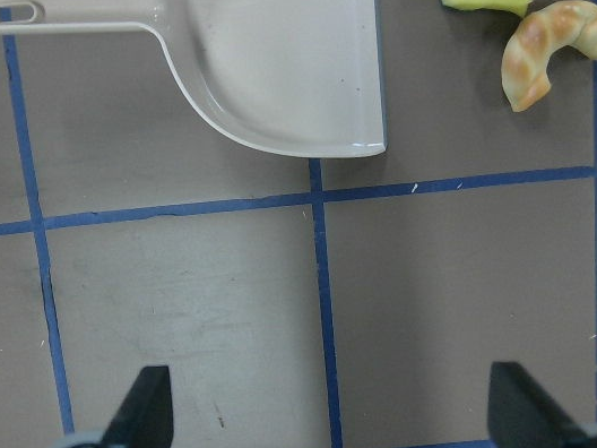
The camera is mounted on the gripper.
(1) Compute the depth difference, the spot at column 191, row 144 minus the spot at column 66, row 2.
Solution: 8.5 cm
(2) Estimate the camera's range to the beige dustpan at column 283, row 60.
Solution: 43.1 cm
(3) Range to the spot at column 578, row 217?
Solution: 45.2 cm
(4) what depth is the spot at column 58, row 138 at
Solution: 43.8 cm
(5) Camera-to-spot at column 65, row 428 range?
Solution: 46.3 cm
(6) quick q: the spot at column 24, row 398 under 20 cm from the cam? Reply YES or NO.
Solution: NO
(7) What's the distance to the spot at column 182, row 339 from the camera position?
Solution: 45.7 cm
